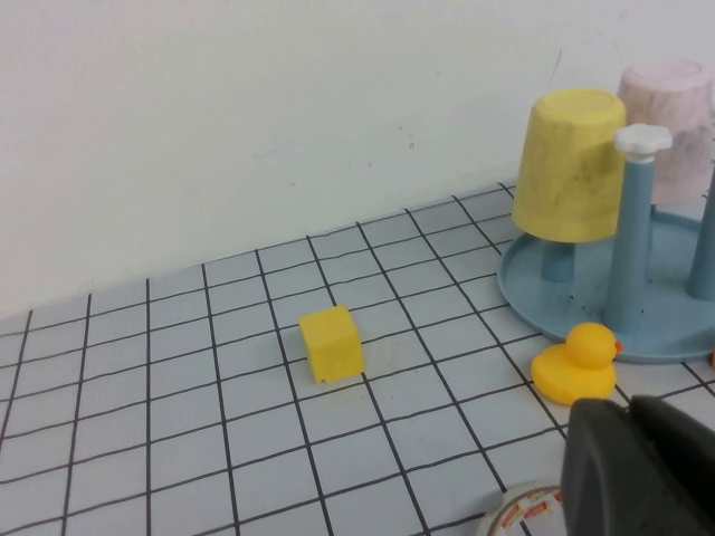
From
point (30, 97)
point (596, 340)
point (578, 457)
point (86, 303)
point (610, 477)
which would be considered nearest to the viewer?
point (610, 477)

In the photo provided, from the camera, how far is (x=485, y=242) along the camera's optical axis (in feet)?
1.944

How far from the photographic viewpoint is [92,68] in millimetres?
510

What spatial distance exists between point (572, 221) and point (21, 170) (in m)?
0.415

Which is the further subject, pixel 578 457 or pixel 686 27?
pixel 686 27

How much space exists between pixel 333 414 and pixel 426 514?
96 mm

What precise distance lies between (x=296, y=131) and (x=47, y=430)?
0.992 feet

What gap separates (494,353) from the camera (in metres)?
0.470

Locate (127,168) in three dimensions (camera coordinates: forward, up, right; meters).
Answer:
(0.559, 0.088, -0.189)

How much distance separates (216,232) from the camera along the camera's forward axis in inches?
24.16

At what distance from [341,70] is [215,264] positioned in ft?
0.672

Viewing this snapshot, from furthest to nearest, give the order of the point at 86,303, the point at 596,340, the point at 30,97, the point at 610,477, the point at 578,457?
the point at 86,303
the point at 30,97
the point at 596,340
the point at 578,457
the point at 610,477

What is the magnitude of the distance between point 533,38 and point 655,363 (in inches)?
12.40

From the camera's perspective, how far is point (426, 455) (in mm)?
403

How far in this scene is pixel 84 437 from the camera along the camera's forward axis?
454 mm

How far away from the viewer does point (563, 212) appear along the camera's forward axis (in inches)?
17.57

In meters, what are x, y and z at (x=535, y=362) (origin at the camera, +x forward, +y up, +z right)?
(0.423, -0.054, 0.110)

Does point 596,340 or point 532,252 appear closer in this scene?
point 596,340

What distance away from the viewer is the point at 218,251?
2.050 feet

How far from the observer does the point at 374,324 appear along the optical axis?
51.4cm

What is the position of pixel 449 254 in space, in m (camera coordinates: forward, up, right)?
(0.584, 0.018, 0.078)

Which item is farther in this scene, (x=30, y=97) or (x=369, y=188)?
(x=369, y=188)

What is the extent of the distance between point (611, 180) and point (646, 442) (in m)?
0.360
